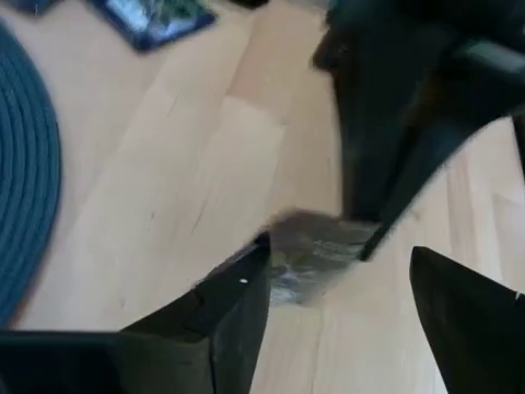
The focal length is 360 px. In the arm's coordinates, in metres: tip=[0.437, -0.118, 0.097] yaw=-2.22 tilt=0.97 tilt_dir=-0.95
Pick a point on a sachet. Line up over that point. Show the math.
Sachet: at (312, 257)
Where the gripper would land: (305, 282)
Gap right in the picture ~ -0.001 m
Gap up in the picture ~ 0.006 m
Picture right, in the arm's axes = (cos(yaw), sin(yaw)) = (cos(-2.22), sin(-2.22)) = (-0.605, -0.797)
Picture up, in the arm's axes = (-sin(yaw), cos(yaw)) = (0.797, -0.605)
Move = gap right * picture right + gap up * picture up = -0.001 * (-0.605, -0.797) + 0.006 * (0.797, -0.605) = (0.005, -0.003) m
Target = tip + move = (0.437, -0.118) + (0.005, -0.003) = (0.442, -0.121) m
Length of the move = sqrt(0.005**2 + (-0.003)**2) = 0.006 m
Lined up to begin with (within 0.02 m)? 0.006 < 0.02, so yes
